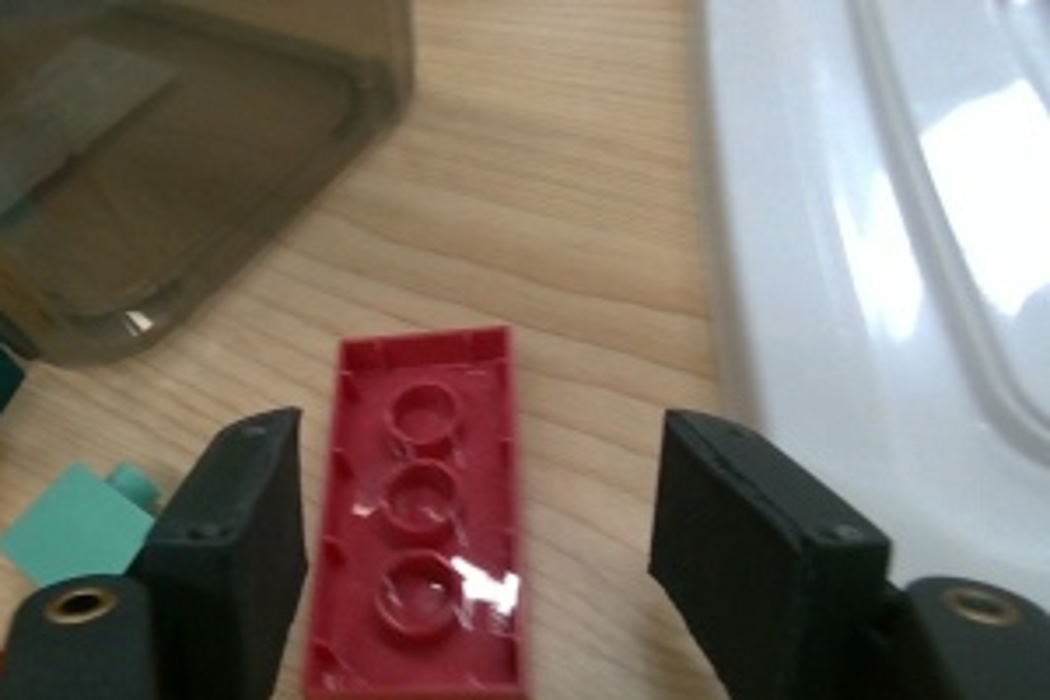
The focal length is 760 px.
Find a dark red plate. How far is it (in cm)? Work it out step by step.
Pixel: (432, 516)
Edge pixels: (323, 521), (519, 521)
Size in the image = 519 - 323 = 196 px
True size ≈ 3.1 cm
Distance from the camera = focal length · true size / size in the image = 760 · 3.1 / 196 = 12.0 cm
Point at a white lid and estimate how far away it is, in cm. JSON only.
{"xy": [943, 285], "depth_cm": 13.2}
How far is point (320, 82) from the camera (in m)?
0.164
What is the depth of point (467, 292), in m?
0.160
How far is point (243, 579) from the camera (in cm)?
7.1
